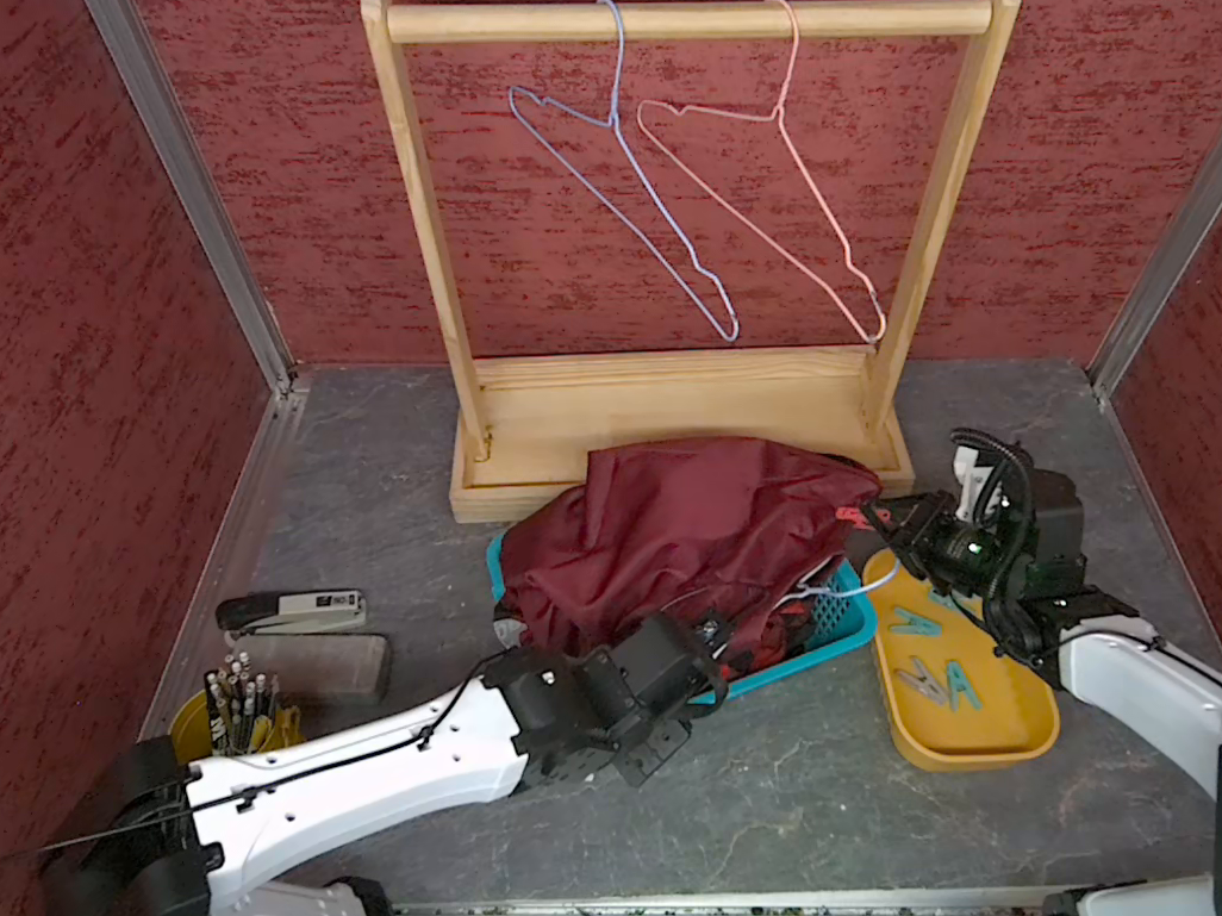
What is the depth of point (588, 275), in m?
1.142
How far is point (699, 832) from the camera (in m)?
0.840
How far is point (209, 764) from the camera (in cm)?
45.4
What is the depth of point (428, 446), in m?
1.146
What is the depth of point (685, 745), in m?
0.704
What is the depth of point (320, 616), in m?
0.946
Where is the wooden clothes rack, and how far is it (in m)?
(513, 419), 1.179 m
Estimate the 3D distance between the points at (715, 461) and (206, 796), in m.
0.601
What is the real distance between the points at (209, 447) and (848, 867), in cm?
88.7
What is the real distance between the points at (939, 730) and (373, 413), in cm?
82.4
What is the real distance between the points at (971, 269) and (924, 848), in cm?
70.1
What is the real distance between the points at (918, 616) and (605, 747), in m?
0.524
